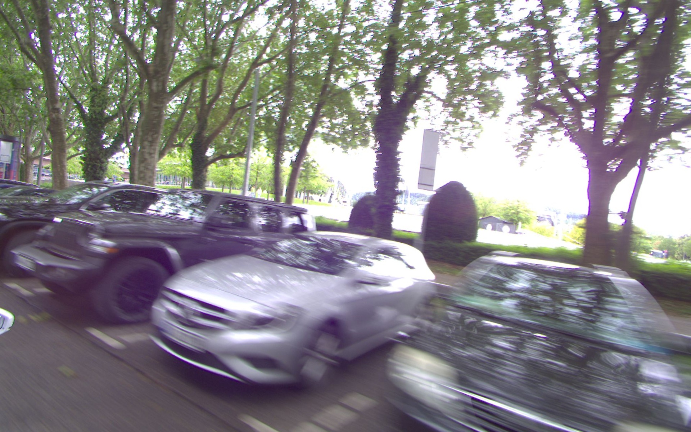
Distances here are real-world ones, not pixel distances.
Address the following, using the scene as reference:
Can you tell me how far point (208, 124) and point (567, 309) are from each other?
25.7 meters

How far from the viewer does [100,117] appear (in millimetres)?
29848

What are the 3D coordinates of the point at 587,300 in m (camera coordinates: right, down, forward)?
(2.38, 0.71, 3.51)

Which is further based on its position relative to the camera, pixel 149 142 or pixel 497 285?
pixel 149 142

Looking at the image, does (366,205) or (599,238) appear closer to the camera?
(599,238)

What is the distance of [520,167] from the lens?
57.8 ft

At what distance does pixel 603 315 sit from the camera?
344 centimetres

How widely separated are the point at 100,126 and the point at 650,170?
3568 centimetres

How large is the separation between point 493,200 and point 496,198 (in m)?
0.84

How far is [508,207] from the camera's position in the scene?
202ft

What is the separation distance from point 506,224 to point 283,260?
64.1 meters

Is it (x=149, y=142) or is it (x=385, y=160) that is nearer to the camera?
(x=149, y=142)

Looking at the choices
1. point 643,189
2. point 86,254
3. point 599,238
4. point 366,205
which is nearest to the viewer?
point 86,254

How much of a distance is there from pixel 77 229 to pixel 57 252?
0.51 metres

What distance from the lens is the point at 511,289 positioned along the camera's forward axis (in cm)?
388

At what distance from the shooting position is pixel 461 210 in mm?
15408

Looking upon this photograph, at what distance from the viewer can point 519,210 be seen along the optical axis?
198 feet

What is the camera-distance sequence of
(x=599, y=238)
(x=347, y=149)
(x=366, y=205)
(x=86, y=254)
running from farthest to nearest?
(x=347, y=149)
(x=366, y=205)
(x=599, y=238)
(x=86, y=254)

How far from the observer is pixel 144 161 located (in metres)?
12.7

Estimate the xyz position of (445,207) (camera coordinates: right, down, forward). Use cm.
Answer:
(430, -76, 1556)

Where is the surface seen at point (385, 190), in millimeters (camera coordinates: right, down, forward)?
(1644, -1421, 15148)

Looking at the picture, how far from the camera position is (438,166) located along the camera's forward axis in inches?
299

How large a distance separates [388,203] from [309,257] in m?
10.0
